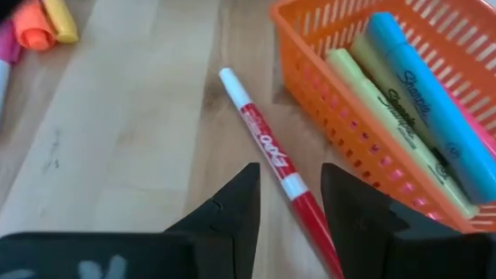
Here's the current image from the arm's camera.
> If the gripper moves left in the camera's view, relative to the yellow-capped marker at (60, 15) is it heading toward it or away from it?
toward it
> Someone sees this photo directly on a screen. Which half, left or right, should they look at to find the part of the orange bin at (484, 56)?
right
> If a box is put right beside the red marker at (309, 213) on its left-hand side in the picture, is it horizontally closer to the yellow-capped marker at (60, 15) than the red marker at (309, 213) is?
yes
